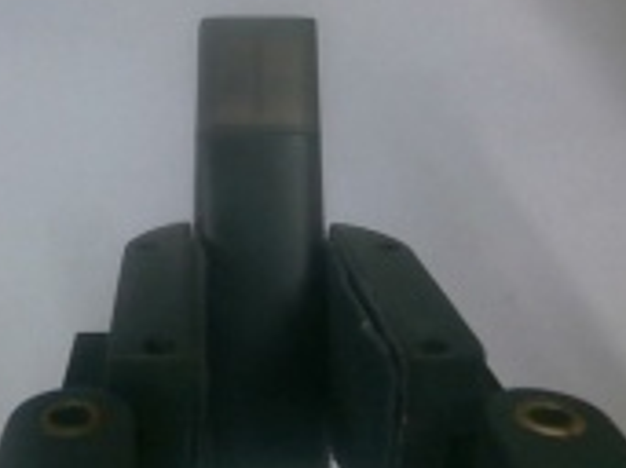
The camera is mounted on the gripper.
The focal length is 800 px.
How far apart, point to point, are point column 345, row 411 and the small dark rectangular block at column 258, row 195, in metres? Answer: Approximately 0.026 m.
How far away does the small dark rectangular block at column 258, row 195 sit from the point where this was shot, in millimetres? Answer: The small dark rectangular block at column 258, row 195 sits about 92 mm away.
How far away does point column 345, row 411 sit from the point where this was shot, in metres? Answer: 0.084 m or so.
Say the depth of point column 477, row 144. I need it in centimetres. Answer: Somewhere near 24.0 cm.
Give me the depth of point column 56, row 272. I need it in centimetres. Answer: 21.0 cm.
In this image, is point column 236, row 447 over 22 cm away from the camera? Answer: no
